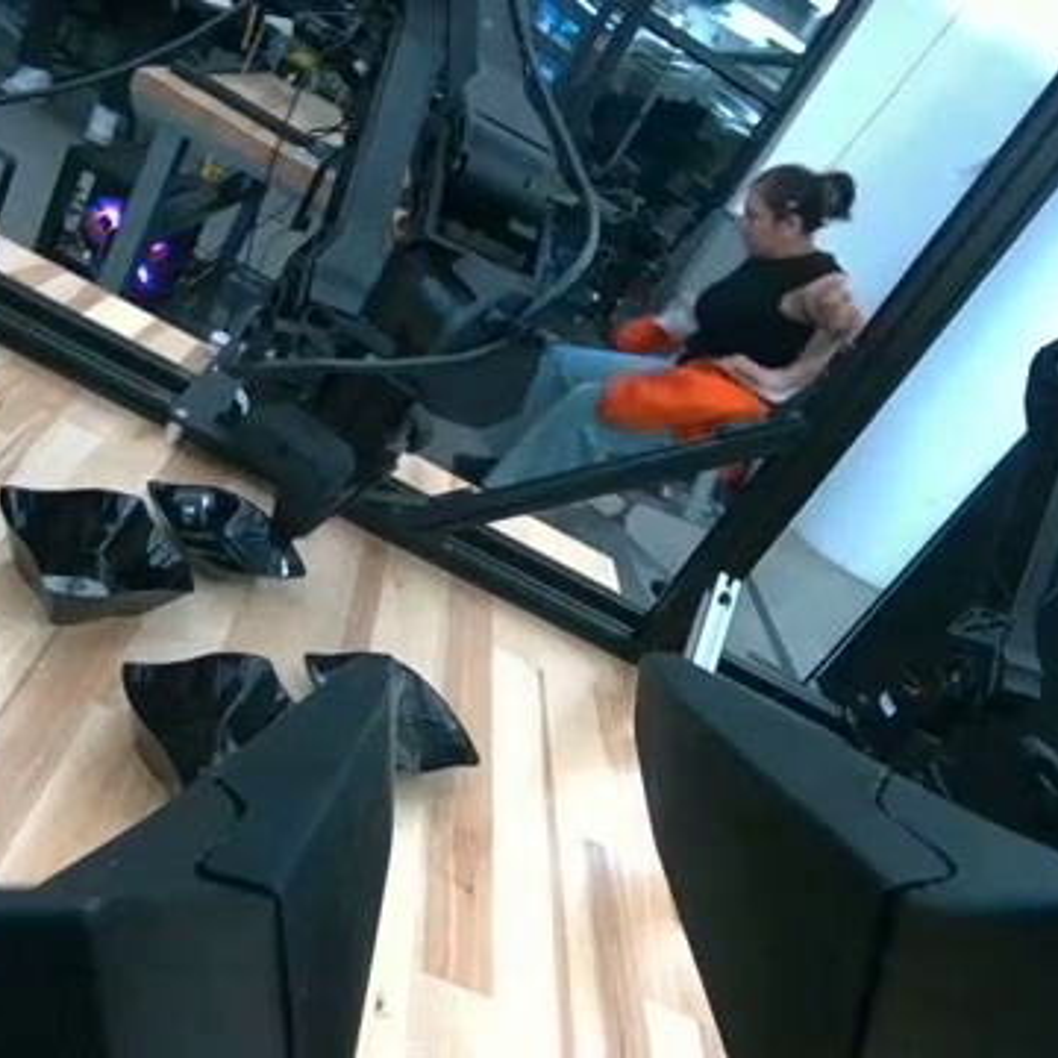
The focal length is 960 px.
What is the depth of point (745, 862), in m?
0.08
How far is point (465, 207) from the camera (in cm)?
50.4
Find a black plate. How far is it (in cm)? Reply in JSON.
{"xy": [92, 553], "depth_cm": 52.9}
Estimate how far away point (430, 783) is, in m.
0.53
